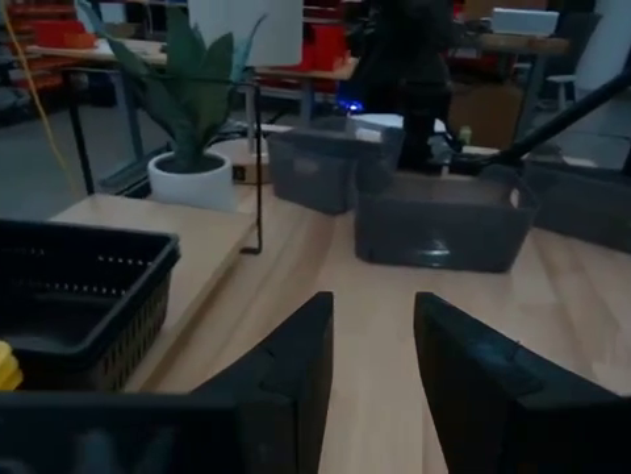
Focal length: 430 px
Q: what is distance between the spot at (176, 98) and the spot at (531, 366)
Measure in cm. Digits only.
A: 44.3
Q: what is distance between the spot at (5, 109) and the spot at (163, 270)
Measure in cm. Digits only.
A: 405.2
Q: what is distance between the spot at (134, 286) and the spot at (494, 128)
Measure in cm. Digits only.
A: 229.8
